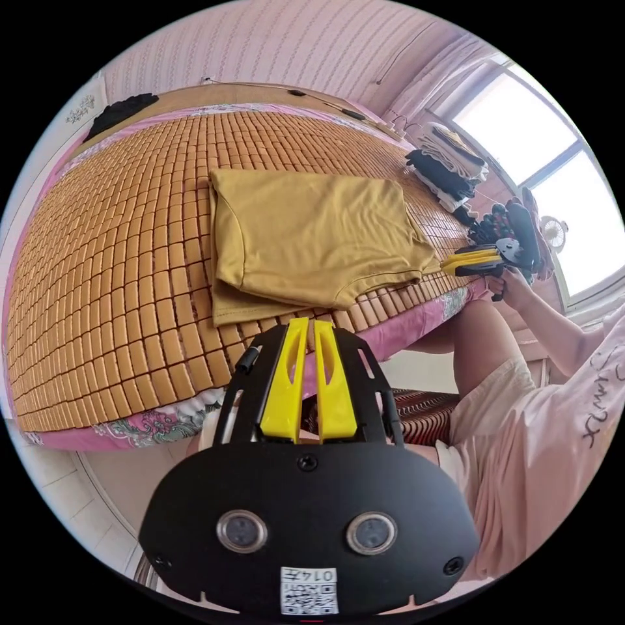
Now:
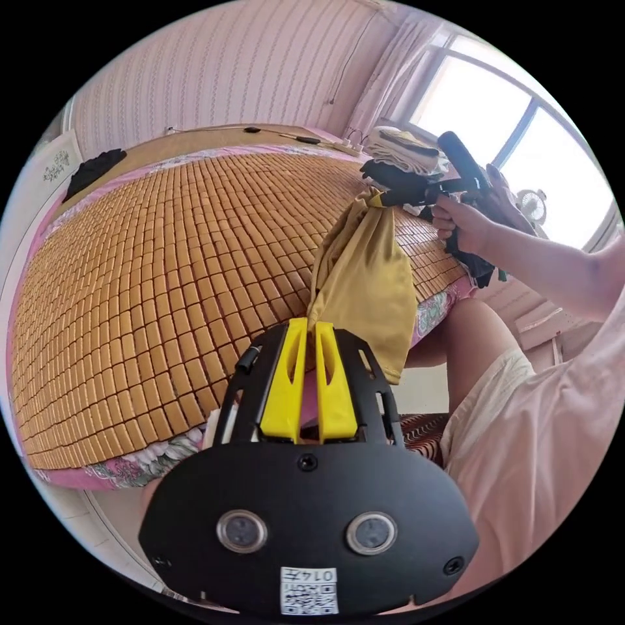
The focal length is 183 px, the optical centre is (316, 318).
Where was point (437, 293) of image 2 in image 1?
[460, 287]
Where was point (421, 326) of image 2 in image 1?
[446, 311]
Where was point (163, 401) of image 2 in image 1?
[220, 343]
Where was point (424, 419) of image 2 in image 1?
[430, 395]
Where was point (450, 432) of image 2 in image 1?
[456, 407]
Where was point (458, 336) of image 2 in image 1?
[469, 329]
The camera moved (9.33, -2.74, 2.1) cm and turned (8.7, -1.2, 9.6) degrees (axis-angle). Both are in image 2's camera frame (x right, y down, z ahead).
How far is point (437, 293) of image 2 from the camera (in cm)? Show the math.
In image 1: (460, 287)
Lens distortion: too large to triangulate
Depth ~ 41.1 cm
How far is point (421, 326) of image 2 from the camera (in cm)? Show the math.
In image 1: (446, 311)
Lens distortion: too large to triangulate
Depth ~ 35.9 cm
